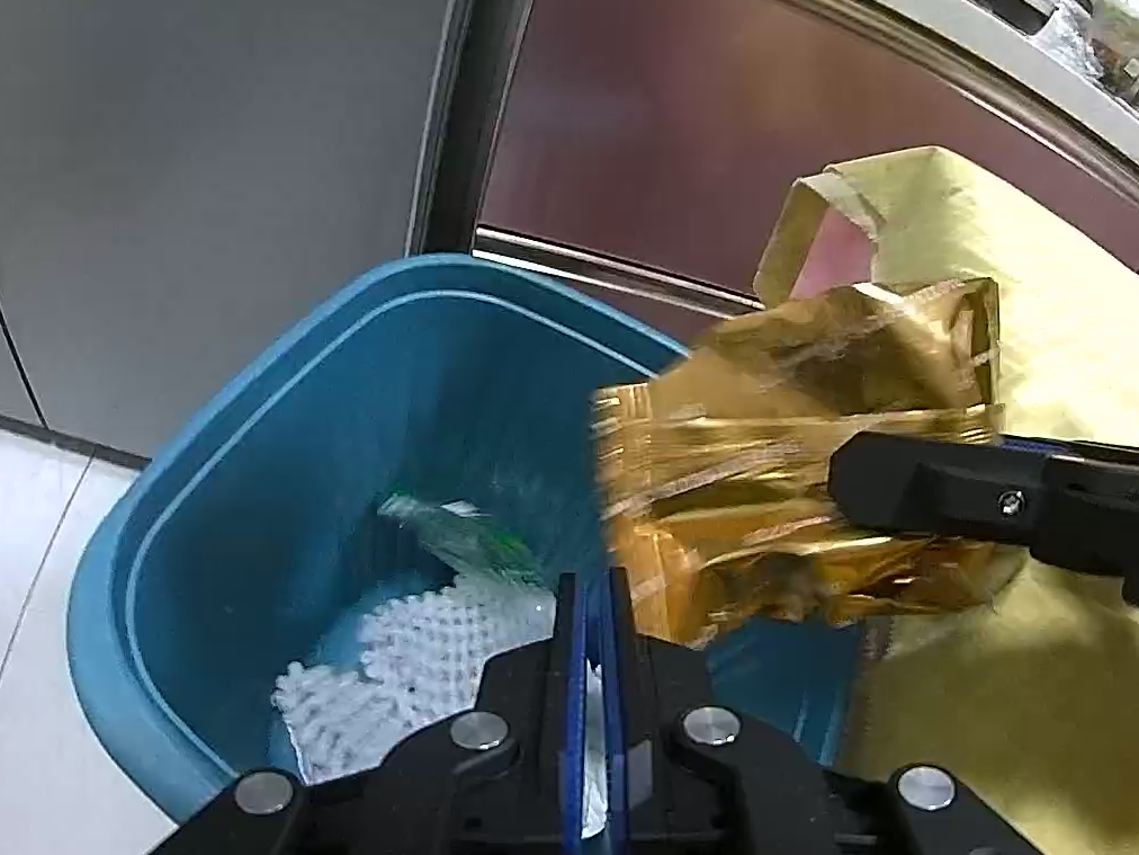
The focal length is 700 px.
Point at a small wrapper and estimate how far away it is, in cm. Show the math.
Position in the image: (726, 528)
Edges: (787, 302), (829, 621)
Apparent span = √((829 - 787)² + (621 - 302)²) = 322 px
True span ≈ 7.0 cm
Distance = focal length · true span / apparent span = 700 · 7.0 / 322 = 15.2 cm
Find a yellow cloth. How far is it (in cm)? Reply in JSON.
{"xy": [1088, 717], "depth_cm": 12.1}
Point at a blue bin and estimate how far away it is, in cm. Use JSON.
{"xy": [445, 375], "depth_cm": 25.1}
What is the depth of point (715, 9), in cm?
47.0
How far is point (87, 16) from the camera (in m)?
0.355
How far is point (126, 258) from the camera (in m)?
0.526
